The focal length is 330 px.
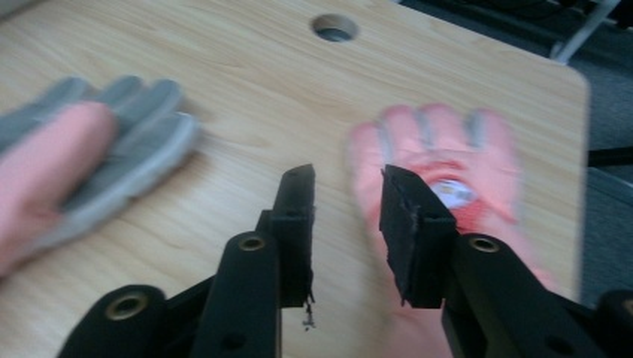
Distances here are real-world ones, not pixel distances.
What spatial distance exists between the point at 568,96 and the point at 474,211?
234 millimetres

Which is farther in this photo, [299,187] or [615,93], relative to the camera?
[615,93]

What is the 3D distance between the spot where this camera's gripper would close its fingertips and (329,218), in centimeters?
10.4

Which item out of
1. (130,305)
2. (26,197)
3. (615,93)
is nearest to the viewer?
(130,305)

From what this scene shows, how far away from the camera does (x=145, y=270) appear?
0.187 metres

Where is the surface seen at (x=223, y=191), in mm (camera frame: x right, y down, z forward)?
(-62, 9, 219)

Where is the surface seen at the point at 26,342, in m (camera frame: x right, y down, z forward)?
(-0.146, 0.083, 0.163)

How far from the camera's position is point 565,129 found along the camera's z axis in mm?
284

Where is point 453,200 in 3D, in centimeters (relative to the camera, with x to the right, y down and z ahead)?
(7.3, 1.2, 17.3)

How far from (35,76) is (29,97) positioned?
2.4 centimetres

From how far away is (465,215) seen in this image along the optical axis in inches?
6.59

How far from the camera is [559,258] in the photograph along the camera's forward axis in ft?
0.705

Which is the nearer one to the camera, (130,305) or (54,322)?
(130,305)

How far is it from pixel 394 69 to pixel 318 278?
21.0cm

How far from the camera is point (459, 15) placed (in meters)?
1.487

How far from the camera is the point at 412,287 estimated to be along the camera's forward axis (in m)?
0.078

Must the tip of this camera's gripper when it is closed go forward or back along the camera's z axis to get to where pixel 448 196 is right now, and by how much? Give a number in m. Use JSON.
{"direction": "forward", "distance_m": 0.062}

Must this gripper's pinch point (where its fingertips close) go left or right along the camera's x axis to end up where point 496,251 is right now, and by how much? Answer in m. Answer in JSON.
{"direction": "right", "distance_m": 0.029}

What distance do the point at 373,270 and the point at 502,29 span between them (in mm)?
1677

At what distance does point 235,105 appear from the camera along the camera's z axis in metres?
0.262

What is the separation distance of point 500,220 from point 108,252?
0.724ft

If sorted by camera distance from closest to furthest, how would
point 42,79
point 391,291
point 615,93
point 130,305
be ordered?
1. point 130,305
2. point 391,291
3. point 42,79
4. point 615,93

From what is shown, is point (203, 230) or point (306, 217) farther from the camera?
point (203, 230)

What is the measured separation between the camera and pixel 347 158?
0.797ft

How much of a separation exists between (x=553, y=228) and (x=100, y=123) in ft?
0.977

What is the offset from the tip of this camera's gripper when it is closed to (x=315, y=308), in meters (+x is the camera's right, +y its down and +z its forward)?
(-0.009, 0.067, 0.071)

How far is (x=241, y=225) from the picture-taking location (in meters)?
0.207
